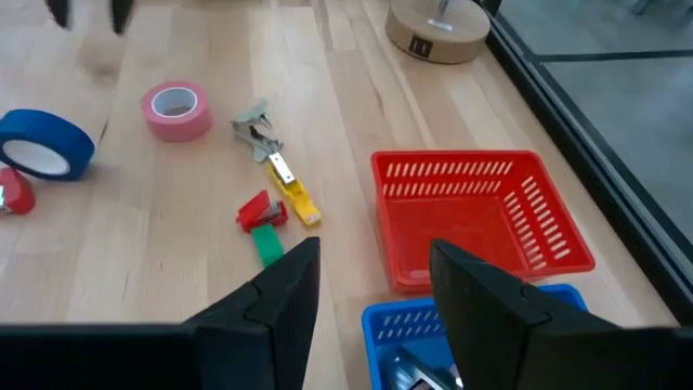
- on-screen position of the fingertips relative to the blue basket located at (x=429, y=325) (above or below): above
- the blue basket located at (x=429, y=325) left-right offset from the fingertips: right 5.0 centimetres
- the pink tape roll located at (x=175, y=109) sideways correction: left 18.2 centimetres
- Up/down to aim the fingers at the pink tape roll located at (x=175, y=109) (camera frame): up
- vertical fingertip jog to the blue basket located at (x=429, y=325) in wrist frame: down 11.8 centimetres
